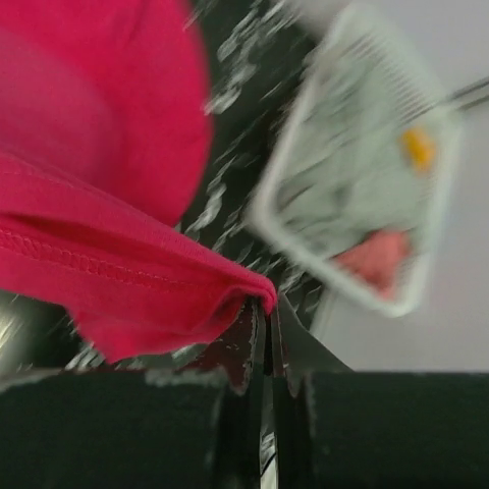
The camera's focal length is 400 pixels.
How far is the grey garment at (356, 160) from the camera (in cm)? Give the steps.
True span ≈ 23.5 cm
Edge pixels: (346, 250), (368, 61)
Span in pixels = √((368 − 346)² + (250 − 61)²) = 190 px
Distance from the camera = focal length × true span ÷ span in pixels = 400 × 23.5 ÷ 190 = 49.5 cm
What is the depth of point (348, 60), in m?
0.443
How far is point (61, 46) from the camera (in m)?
0.375
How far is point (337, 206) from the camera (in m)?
0.496
